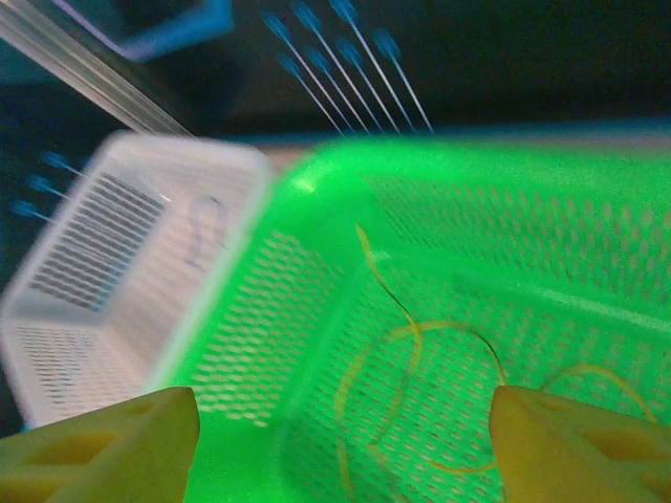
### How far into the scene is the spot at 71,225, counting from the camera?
roughly 19.5 in

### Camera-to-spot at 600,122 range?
roughly 11.4 in

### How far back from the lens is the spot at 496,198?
roughly 8.4 in

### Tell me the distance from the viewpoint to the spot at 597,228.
roughly 7.6 in

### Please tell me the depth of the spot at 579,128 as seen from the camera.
roughly 11.8 in

